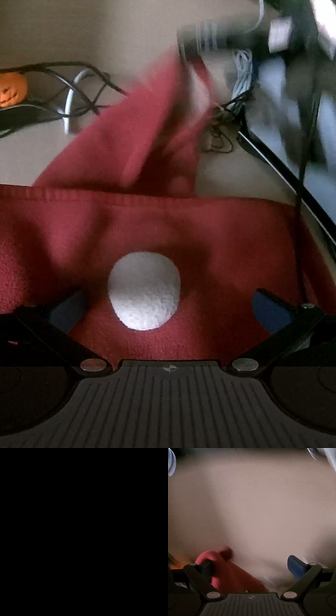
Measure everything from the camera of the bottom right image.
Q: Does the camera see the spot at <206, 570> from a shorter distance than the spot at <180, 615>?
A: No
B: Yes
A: A
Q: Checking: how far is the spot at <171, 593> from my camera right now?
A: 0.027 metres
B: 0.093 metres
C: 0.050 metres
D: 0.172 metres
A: C
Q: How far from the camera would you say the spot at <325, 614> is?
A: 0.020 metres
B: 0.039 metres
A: B
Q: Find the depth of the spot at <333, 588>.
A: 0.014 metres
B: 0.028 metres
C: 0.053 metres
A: C
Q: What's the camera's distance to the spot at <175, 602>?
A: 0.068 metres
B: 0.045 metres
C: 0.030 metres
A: B
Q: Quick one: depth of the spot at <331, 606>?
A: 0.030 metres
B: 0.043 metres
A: B
